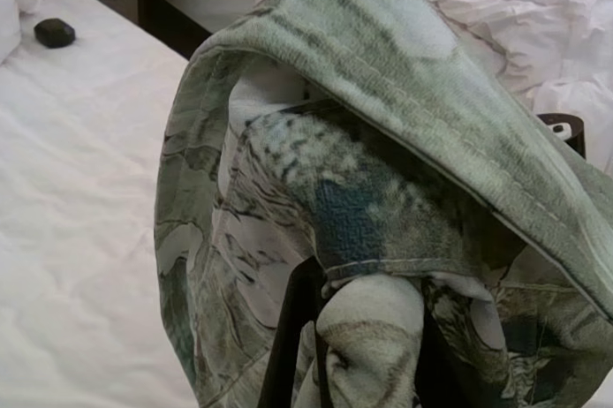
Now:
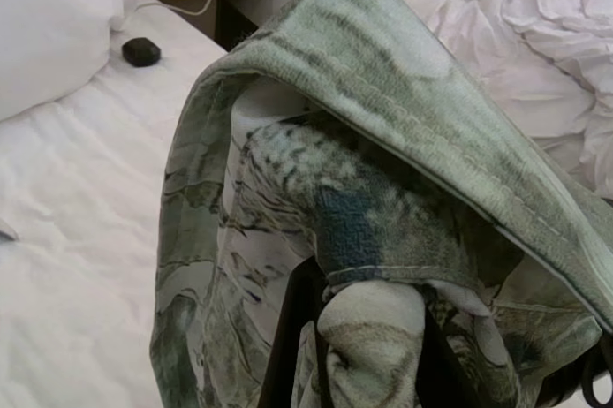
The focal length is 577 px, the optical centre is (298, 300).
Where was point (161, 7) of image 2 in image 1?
out of view
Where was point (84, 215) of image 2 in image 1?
[1, 193]
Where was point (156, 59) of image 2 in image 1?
[71, 40]
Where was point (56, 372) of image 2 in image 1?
out of view
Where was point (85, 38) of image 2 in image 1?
out of view
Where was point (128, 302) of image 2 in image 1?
[50, 273]
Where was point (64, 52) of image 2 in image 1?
out of view
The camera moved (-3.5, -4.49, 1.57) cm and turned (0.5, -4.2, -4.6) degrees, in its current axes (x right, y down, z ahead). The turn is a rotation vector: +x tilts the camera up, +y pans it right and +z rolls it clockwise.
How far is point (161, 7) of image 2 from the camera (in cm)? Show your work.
In image 1: out of view, so can't triangulate
Depth ≈ 105.1 cm
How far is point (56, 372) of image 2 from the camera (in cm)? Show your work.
In image 1: out of view, so can't triangulate
Depth ≈ 55.2 cm
